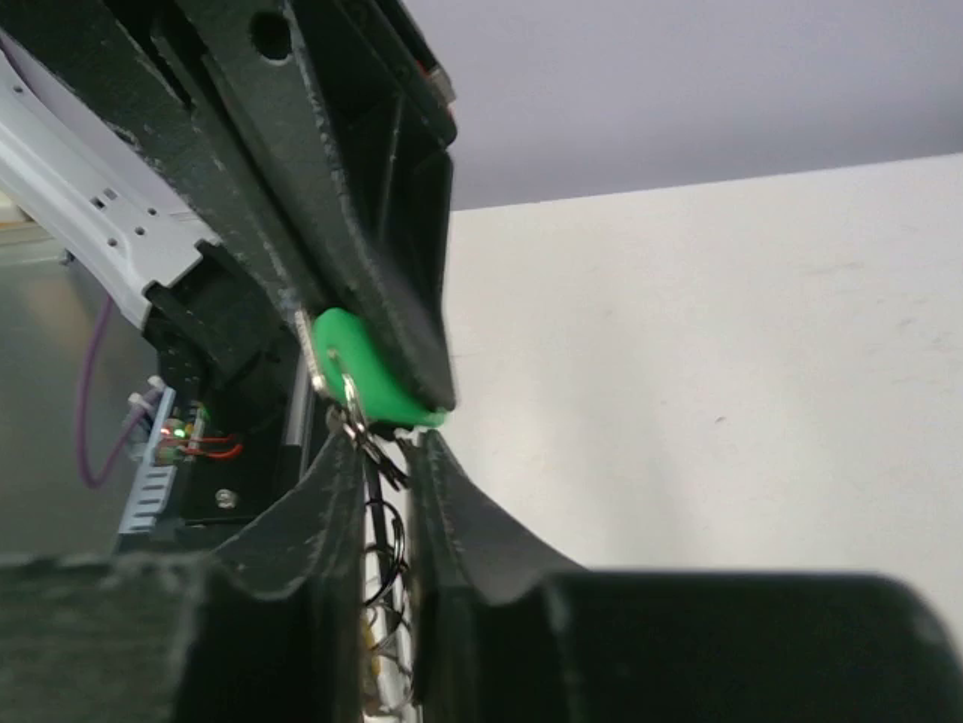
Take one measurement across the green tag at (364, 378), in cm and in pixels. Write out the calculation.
Actual size ≈ 3.0 cm
Opposite edges: (314, 322), (409, 427)
Apparent size = √((409 - 314)² + (427 - 322)²) = 142 px
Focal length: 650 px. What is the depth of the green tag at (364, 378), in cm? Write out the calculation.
Depth = focal length · actual size / apparent size = 650 · 3.0 / 142 = 13.7 cm
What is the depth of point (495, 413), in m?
0.497
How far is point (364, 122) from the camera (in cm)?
15.9
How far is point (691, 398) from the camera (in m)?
0.481
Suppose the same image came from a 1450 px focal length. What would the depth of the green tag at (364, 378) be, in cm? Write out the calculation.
Depth = focal length · actual size / apparent size = 1450 · 3.0 / 142 = 30.6 cm
